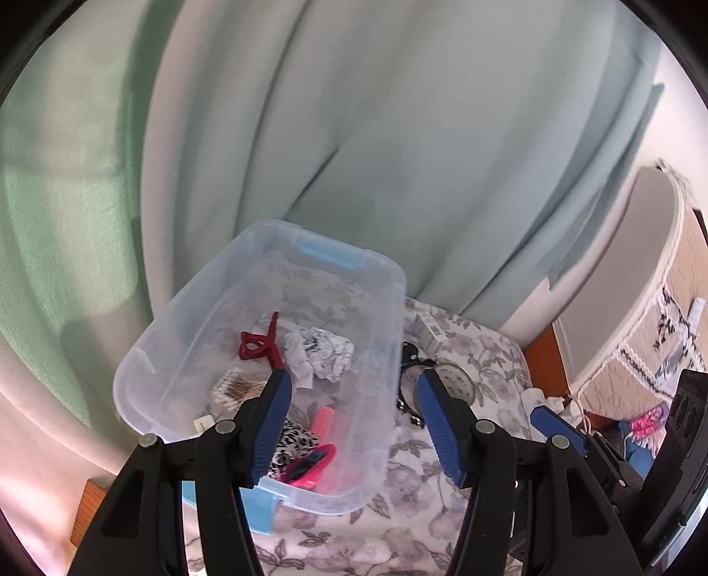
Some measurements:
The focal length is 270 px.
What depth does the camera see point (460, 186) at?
37.1 cm

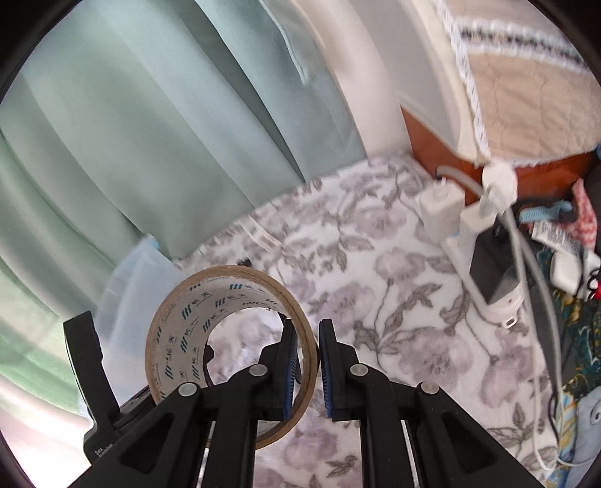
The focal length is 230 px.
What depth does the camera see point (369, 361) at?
21.2 cm

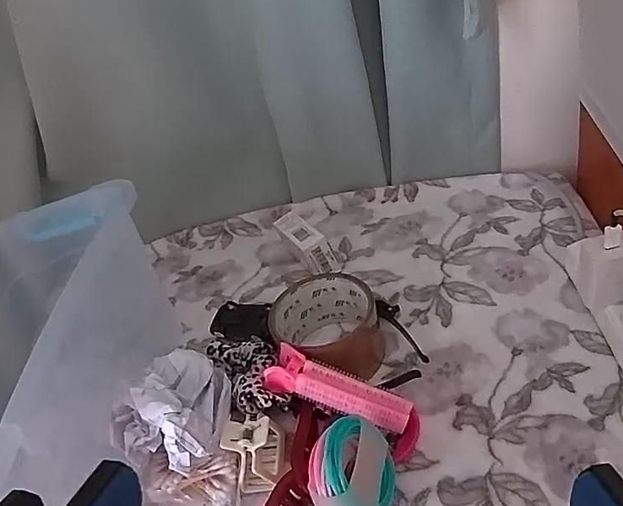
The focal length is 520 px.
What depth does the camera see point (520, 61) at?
49.3 cm

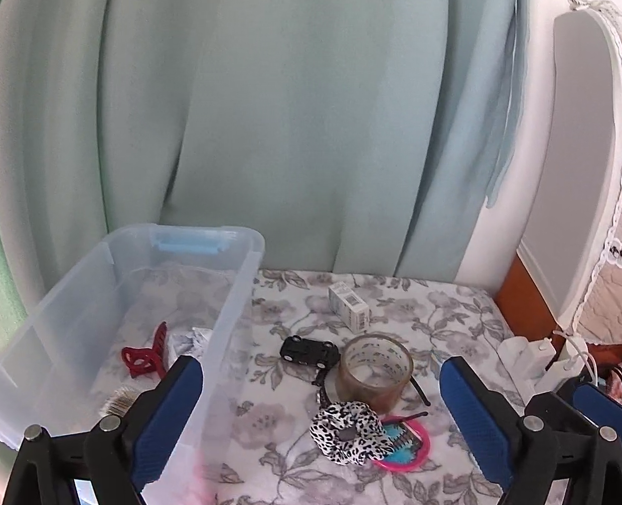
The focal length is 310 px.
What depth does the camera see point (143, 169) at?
39.1 cm

